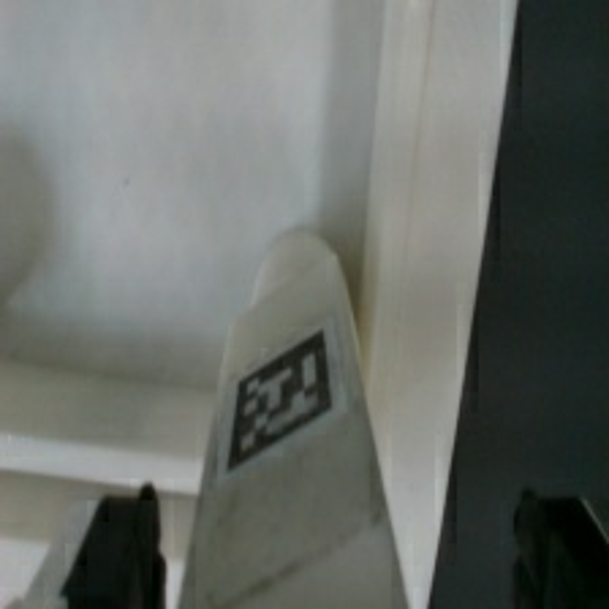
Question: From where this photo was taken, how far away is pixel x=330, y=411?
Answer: approximately 79 millimetres

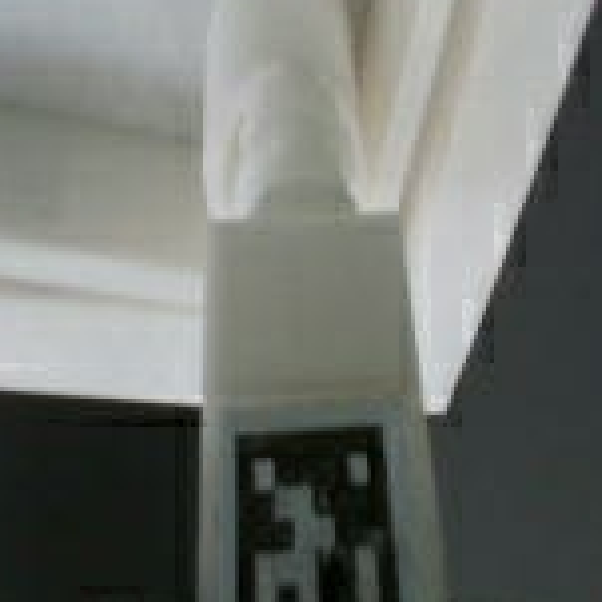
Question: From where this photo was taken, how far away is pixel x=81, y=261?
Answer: approximately 134 millimetres

